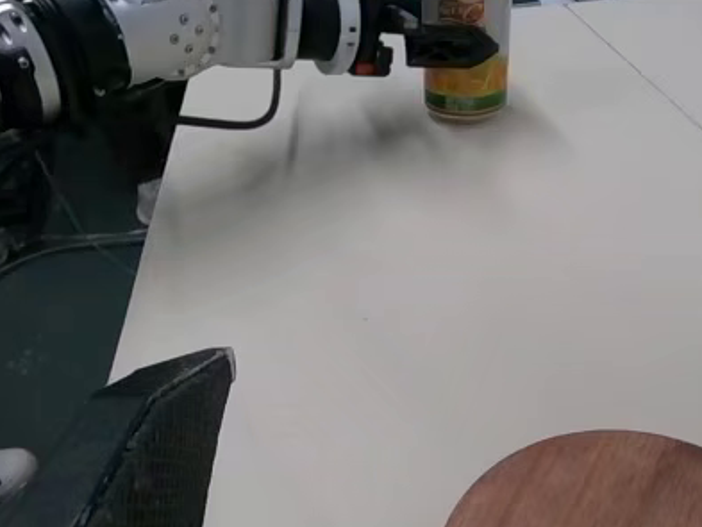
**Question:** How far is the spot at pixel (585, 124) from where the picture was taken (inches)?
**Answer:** 19.6

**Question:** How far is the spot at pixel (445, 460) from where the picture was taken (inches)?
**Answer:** 11.0

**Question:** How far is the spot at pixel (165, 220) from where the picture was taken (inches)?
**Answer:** 17.6

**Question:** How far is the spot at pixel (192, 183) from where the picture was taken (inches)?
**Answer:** 19.0

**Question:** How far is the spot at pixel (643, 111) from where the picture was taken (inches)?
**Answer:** 19.9

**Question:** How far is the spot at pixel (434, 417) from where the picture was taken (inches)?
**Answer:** 11.7

